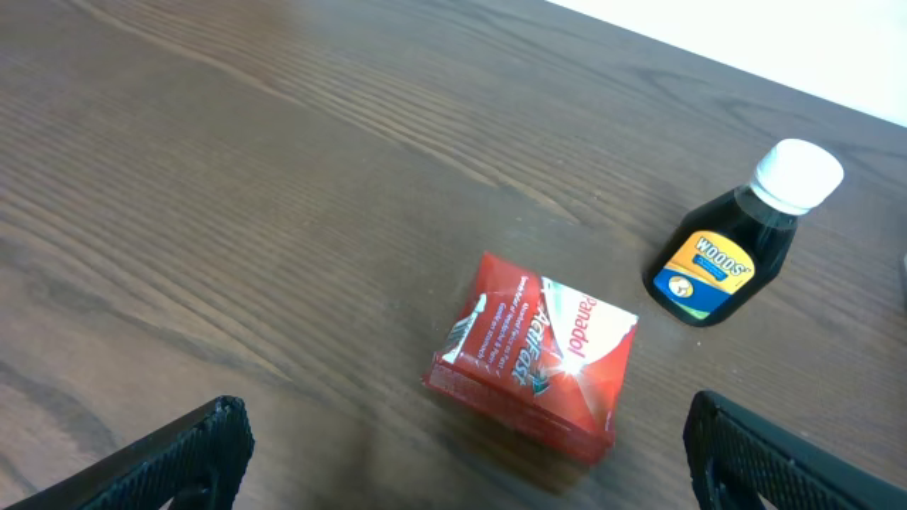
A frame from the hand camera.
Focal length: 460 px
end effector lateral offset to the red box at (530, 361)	Right 3.3 centimetres.
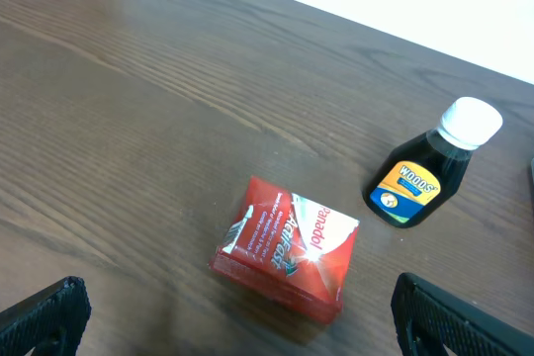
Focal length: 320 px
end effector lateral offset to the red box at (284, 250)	Right 3.3 centimetres.
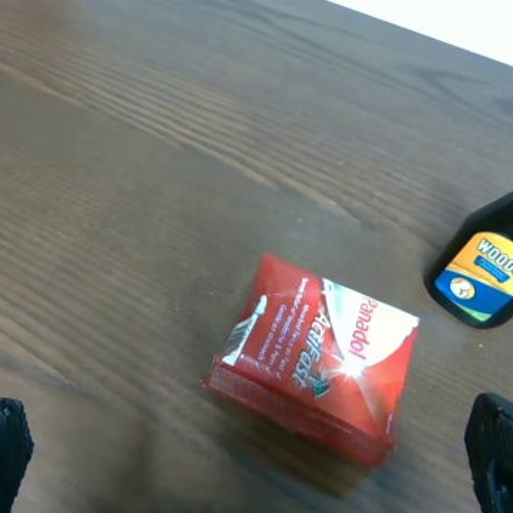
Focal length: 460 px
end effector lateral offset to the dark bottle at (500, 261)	Right 13.4 centimetres.
